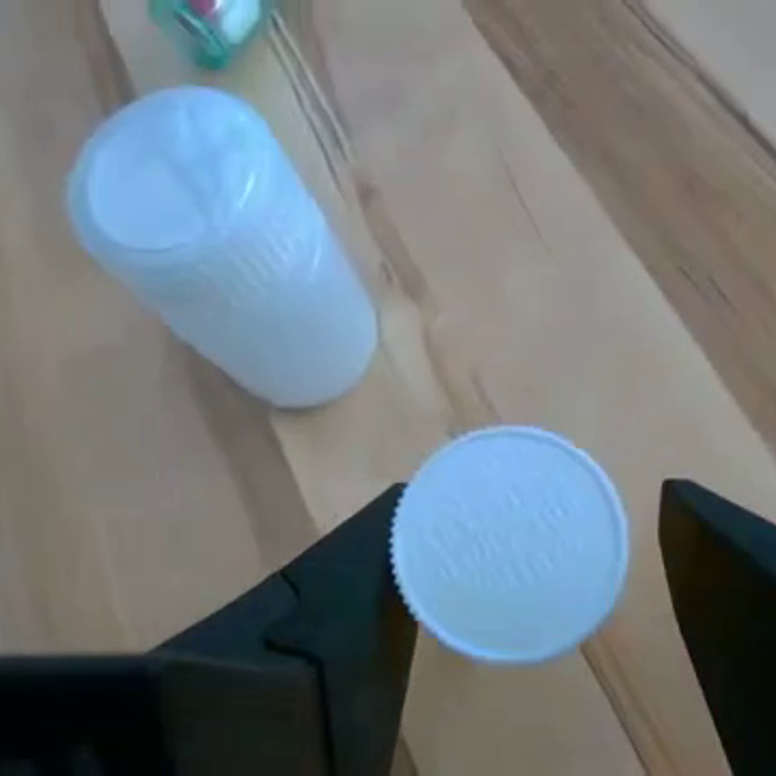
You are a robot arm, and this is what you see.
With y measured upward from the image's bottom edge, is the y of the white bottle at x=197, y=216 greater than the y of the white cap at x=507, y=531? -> yes
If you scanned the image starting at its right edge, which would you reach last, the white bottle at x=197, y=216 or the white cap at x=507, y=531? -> the white bottle
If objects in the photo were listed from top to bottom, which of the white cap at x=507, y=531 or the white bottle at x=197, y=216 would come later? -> the white cap
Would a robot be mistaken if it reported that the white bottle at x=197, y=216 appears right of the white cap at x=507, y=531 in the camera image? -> yes
